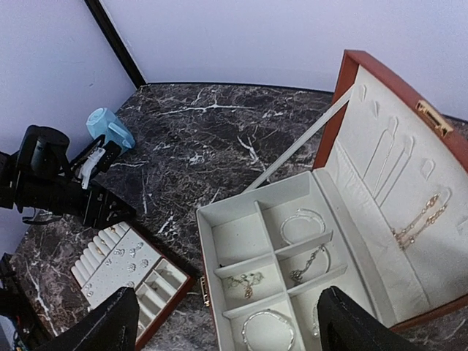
Input: In a 180-degree rotated copy of this photo, is the gripper to the left of the mixed jewelry at x=404, y=237? Return JSON.
Output: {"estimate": "no"}
Input: To centre the mixed jewelry at x=404, y=237 in view, should the wrist camera pan right or left? Return JSON.
Output: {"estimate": "right"}
Input: Which edge of the photo, right or left, is the box at x=389, y=175 nearer to? Return JSON.
Output: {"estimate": "right"}
